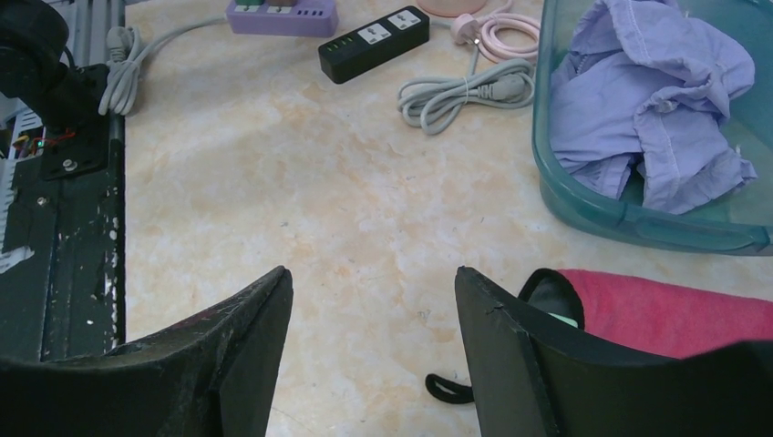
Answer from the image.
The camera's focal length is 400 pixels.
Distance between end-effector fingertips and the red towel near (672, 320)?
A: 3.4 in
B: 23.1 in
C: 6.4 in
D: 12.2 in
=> D
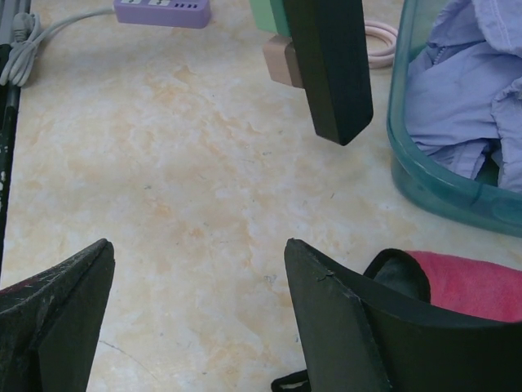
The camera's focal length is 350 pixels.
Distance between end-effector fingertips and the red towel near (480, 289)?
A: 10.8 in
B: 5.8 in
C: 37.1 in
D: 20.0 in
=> A
